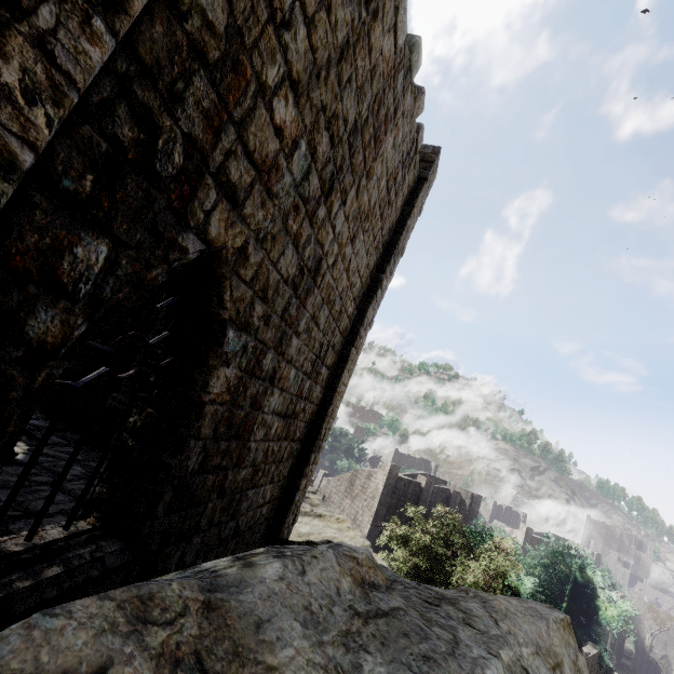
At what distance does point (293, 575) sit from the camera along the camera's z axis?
2.25 metres

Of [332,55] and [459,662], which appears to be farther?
[332,55]

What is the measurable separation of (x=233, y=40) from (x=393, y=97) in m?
4.76

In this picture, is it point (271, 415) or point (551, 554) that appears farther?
point (551, 554)

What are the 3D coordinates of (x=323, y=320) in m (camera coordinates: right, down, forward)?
(-0.29, -0.35, 7.19)

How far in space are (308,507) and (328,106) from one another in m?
14.0

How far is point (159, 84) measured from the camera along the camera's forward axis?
2241 mm

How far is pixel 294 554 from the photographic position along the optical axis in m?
2.45

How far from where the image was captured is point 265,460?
21.8 ft

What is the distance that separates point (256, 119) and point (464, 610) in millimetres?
4744

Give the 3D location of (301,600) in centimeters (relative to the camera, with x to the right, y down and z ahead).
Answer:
(-22, 160, 210)

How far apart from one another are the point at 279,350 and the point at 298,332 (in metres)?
0.66

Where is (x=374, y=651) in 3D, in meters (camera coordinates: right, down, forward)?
(0.22, 1.85, 2.02)

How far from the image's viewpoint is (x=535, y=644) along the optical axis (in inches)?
116

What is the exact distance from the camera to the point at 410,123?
26.4ft

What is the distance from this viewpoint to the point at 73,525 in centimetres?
339

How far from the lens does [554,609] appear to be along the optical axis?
4.02m

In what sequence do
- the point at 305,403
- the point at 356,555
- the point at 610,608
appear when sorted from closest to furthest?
the point at 356,555
the point at 305,403
the point at 610,608

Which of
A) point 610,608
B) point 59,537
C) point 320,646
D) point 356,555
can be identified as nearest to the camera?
point 320,646

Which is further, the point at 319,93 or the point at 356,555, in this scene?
the point at 319,93

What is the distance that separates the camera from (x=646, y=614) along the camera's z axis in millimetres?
51590

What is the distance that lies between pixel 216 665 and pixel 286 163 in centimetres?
421

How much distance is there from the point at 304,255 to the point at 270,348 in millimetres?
1512
